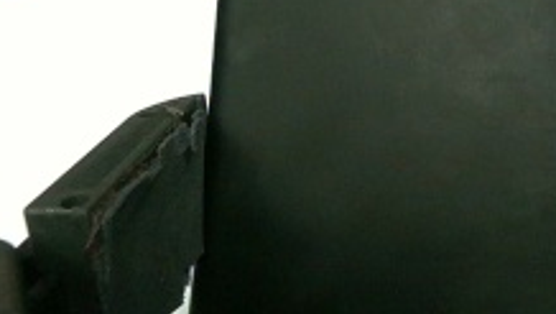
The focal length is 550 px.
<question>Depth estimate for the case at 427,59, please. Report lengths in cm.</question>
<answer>9.2 cm</answer>
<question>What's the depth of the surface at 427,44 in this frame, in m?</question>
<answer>0.092 m</answer>
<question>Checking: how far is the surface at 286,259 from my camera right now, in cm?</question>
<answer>9.5 cm</answer>
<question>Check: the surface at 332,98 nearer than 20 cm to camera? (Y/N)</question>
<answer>Y</answer>
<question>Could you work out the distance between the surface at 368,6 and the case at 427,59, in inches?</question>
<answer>0.6 in</answer>
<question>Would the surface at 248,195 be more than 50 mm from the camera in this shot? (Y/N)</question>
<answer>Y</answer>
